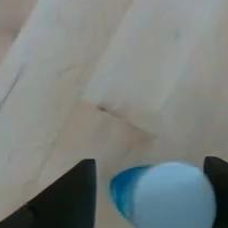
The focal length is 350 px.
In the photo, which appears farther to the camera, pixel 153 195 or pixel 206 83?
pixel 206 83

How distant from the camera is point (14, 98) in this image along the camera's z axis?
0.603ft

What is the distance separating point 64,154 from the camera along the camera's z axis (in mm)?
179

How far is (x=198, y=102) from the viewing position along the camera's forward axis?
18.5cm

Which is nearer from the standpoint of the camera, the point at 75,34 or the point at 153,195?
the point at 153,195

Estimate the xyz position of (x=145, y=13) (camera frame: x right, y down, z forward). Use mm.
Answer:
(18, -55, 194)

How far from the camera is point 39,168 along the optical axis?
0.582ft

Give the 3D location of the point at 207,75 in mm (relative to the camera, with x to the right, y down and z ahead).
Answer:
(50, -21, 188)

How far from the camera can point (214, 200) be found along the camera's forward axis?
93 millimetres

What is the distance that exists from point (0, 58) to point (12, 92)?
2.0 centimetres

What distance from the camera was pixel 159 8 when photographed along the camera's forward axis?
0.640 feet

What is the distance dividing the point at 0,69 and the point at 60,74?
0.031 m

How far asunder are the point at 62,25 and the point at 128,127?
66 millimetres

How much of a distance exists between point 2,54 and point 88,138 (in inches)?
2.50

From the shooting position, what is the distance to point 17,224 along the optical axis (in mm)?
66

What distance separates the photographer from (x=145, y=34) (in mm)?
192
